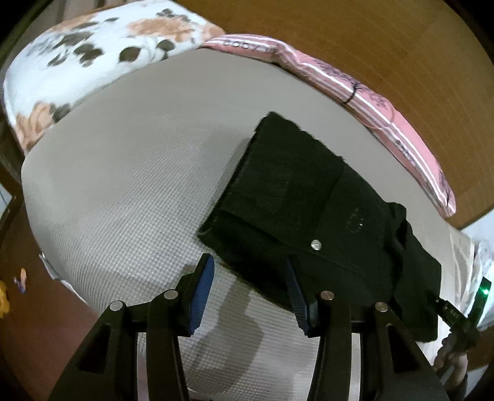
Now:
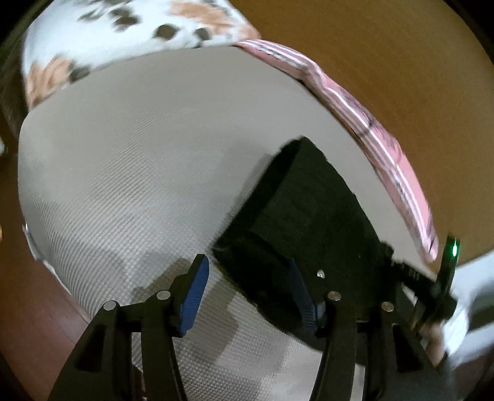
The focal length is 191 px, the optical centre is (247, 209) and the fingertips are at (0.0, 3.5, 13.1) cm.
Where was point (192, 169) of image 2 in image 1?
[172, 168]
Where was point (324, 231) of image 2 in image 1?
[307, 200]
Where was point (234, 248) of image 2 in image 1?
[219, 232]
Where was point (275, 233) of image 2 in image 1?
[248, 208]
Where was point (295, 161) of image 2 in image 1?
[260, 135]
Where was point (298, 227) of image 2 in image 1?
[274, 199]
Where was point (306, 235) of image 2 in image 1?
[285, 206]
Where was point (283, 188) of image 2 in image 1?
[249, 163]
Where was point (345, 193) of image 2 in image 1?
[325, 157]
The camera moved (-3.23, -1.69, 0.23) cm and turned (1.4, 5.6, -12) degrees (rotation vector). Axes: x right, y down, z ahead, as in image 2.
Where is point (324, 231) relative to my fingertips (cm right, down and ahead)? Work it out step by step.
Match in image 1: (307, 200)
Lens distortion: too large to triangulate
Depth ≈ 16.9 cm
Right of the camera ≈ 7.3 cm
Down from the camera ≈ 2.1 cm
Offset = (right, down, depth) − fingertips = (7.3, 2.1, 16.9) − (0.0, 3.5, 13.1) = (7.3, -1.4, 3.8) cm
Between the fingers? no
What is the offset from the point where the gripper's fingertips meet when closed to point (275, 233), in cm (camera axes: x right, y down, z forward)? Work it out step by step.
Match in image 1: (248, 208)
Lens distortion: small
Without the rotation = (248, 208) rotated by (-1.4, -5.6, 12) degrees = (229, 211)
Disparity in x = 229 − 275 = -46 px
Pixels from centre = 229 − 247 = -18 px
Depth = (focal length × move right − pixels from centre × move ahead) ÷ disparity = (191 × (-3.23) − (-18) × 0.23) ÷ (-46) = (-616.93 − (-4.14)) ÷ (-46) = -612.79 ÷ (-46) = 13.3 cm
Right of the camera = (x − centre x) × depth ÷ focal length = (275 − 247) × 13.3 ÷ 191 = 1.9 cm
Down from the camera = (y − centre y) × depth ÷ focal length = (233 − 209) × 13.3 ÷ 191 = 1.7 cm
Offset = (right, down, depth) − fingertips = (1.9, 1.7, 13.3) − (0.0, 3.5, 13.1) = (1.9, -1.8, 0.2) cm
Between the fingers? maybe
